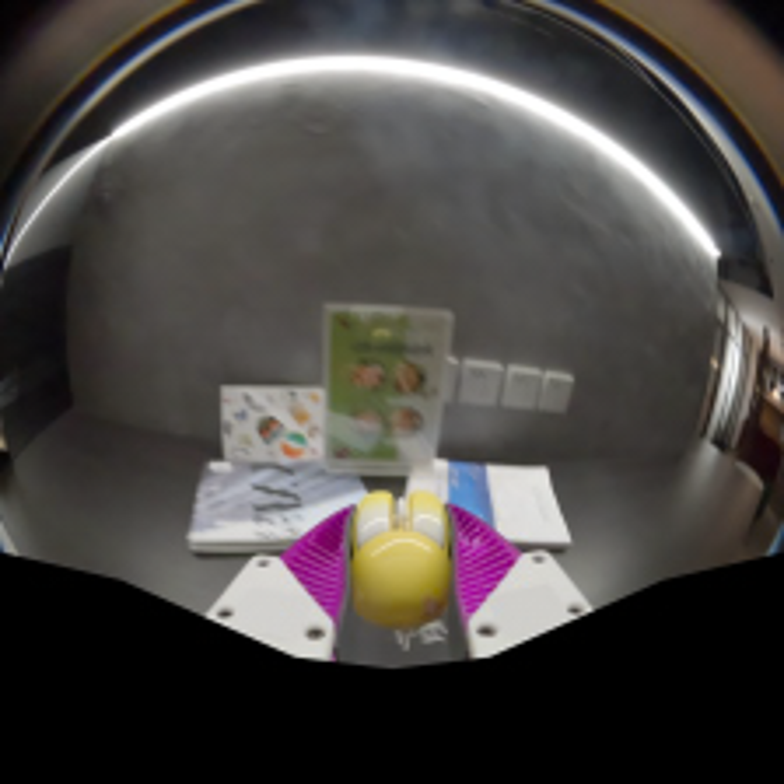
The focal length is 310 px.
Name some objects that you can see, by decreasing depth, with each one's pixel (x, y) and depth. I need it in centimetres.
white wall socket: [558, 390]; 65.2 cm
white wall socket: [519, 383]; 63.8 cm
white wall socket: [481, 383]; 63.0 cm
white wall socket: [449, 386]; 62.8 cm
white patterned card: [257, 421]; 56.3 cm
blue and white book: [519, 502]; 51.2 cm
blue and white book: [239, 505]; 42.5 cm

